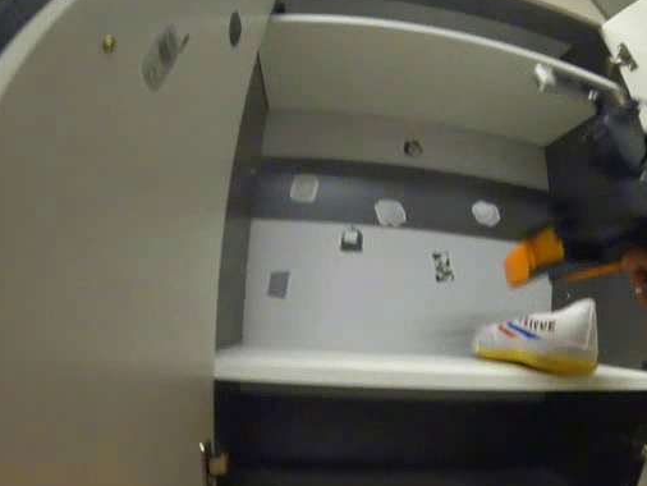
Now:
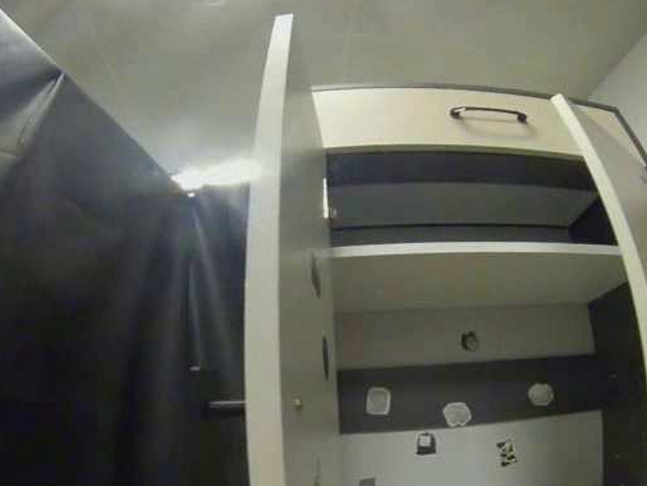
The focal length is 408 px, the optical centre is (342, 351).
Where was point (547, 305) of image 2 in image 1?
[503, 137]
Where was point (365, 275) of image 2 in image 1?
[310, 50]
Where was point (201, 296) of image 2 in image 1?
hidden
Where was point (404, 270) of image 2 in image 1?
[348, 44]
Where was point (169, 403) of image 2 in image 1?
hidden
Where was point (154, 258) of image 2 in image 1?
hidden
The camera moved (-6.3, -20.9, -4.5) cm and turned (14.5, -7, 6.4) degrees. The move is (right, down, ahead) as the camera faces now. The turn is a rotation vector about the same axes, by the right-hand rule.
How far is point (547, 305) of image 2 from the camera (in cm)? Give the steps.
Match in image 1: (503, 137)
Lens distortion: too large to triangulate
Depth: about 66.9 cm
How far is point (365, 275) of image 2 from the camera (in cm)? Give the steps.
Match in image 1: (310, 50)
Lens distortion: too large to triangulate
Depth: about 52.2 cm
